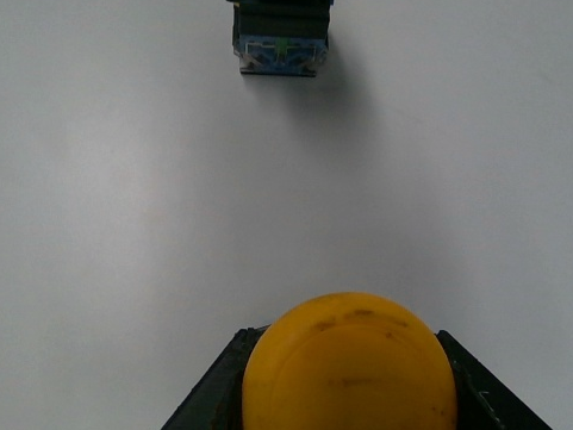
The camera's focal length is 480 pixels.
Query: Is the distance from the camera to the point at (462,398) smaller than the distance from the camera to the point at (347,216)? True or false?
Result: True
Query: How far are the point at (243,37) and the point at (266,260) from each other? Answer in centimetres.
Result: 8.1
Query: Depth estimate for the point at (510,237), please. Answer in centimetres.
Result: 19.1
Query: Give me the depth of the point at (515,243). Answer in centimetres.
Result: 19.0
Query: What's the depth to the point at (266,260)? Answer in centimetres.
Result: 17.8
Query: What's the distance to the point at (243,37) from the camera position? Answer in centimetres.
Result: 17.2
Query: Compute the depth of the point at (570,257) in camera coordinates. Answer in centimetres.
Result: 19.1
